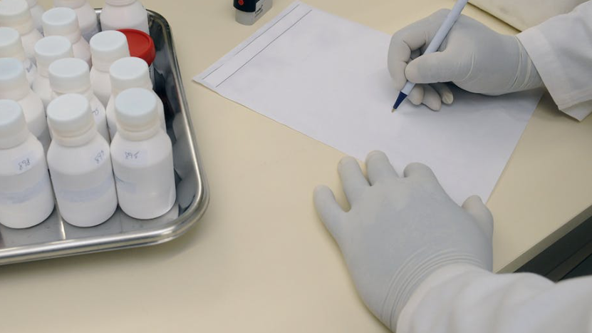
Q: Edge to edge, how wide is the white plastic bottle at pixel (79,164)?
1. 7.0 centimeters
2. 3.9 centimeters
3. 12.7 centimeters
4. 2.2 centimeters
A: 2
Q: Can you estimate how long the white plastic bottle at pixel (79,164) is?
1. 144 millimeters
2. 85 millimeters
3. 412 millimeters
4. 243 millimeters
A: 2
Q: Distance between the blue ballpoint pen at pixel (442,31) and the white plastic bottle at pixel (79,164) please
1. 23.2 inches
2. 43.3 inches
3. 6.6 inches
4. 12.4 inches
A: 4
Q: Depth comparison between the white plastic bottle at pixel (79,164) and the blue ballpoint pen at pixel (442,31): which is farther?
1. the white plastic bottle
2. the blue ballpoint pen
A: 2
